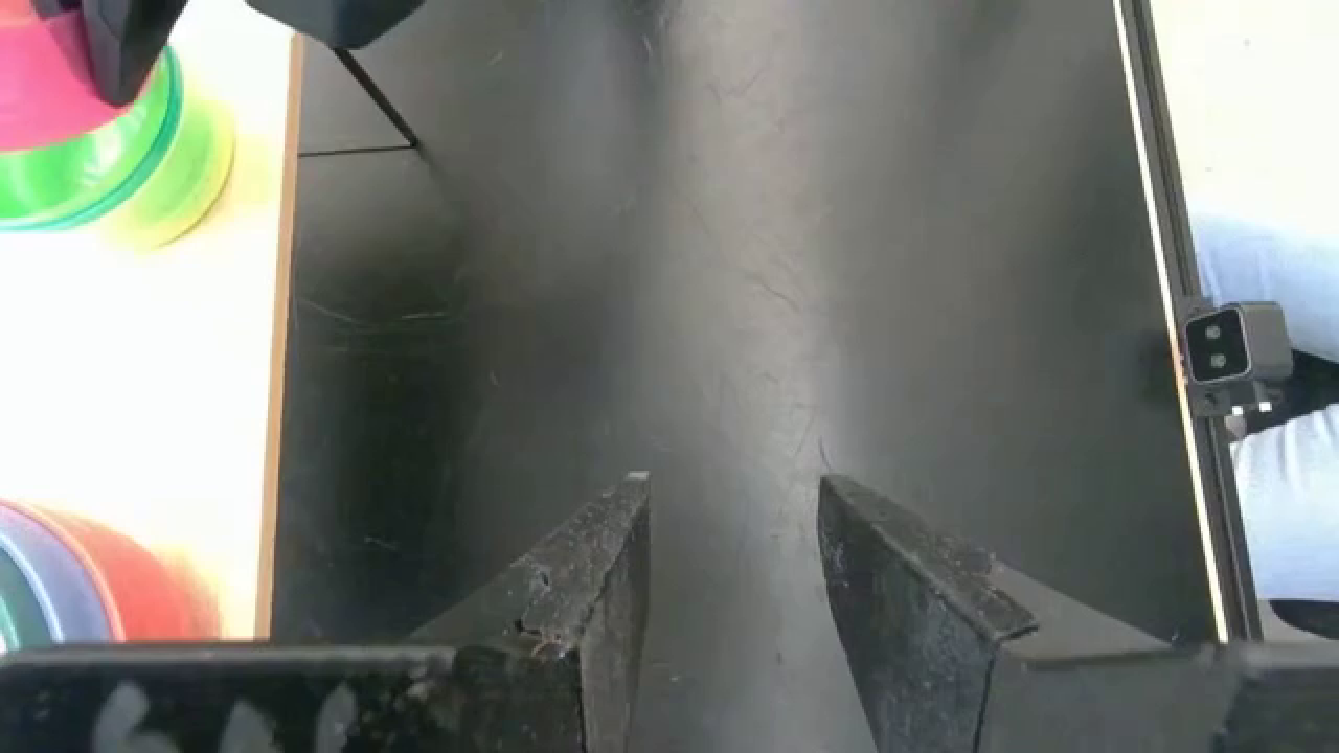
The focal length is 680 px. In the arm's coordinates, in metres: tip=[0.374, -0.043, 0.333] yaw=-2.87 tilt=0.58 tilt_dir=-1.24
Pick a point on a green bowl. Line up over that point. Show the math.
Green bowl: at (63, 176)
Going straight down, the gripper lands at: (714, 530)
Gap right in the image ≈ -0.257 m
Gap up in the image ≈ 0.135 m
Image right, in the arm's axes = (cos(yaw), sin(yaw)) = (cos(-2.87), sin(-2.87)) = (-0.963, -0.268)
Image up, in the arm's axes = (-sin(yaw), cos(yaw)) = (0.268, -0.963)
Move = gap right * image right + gap up * image up = -0.257 * (-0.963, -0.268) + 0.135 * (0.268, -0.963) = (0.284, -0.061) m
Goal = tip + move = (0.374, -0.043) + (0.284, -0.061) = (0.658, -0.104) m
Distance to move = sqrt(0.284^2 + (-0.061)^2) = 0.290 m
Lined up to begin with (within 0.02 m)? 0.290 >= 0.02, so no
